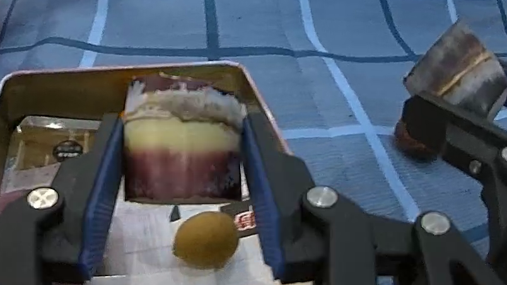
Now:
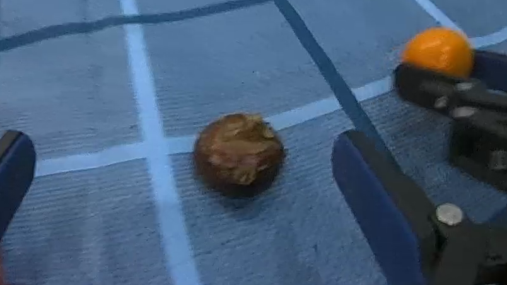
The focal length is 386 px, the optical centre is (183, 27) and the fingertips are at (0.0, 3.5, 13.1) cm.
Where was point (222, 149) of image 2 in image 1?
[407, 135]
